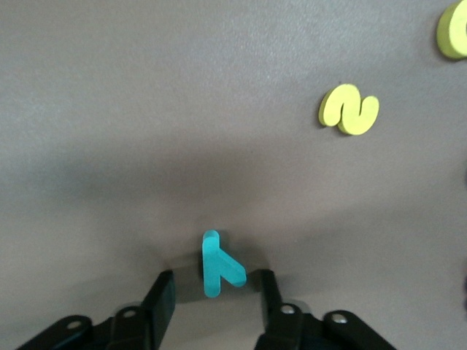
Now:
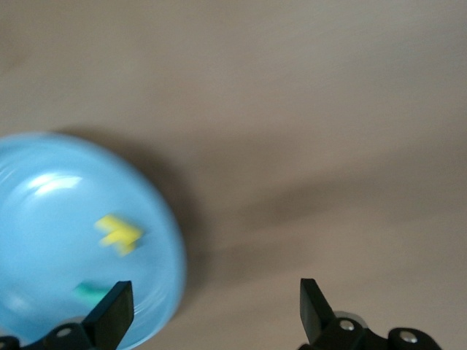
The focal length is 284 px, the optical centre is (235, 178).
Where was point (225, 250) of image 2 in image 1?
out of view
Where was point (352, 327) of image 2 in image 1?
on the gripper
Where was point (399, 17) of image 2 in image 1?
out of view
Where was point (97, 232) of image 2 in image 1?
out of view
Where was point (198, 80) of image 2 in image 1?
out of view
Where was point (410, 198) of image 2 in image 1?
[208, 171]
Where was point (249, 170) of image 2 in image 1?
out of view
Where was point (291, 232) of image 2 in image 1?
[26, 217]
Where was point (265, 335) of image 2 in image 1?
out of view
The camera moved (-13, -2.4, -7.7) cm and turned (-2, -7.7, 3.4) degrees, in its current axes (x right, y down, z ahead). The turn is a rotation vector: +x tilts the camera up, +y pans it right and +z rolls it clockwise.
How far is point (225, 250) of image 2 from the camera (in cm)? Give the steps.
Same point in image 1: out of view, so can't triangulate
Depth by eye ≈ 24.0 cm
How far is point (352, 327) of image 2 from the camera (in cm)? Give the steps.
Same point in image 1: it moves with the camera, so can't triangulate
Depth by eye ≈ 10.1 cm
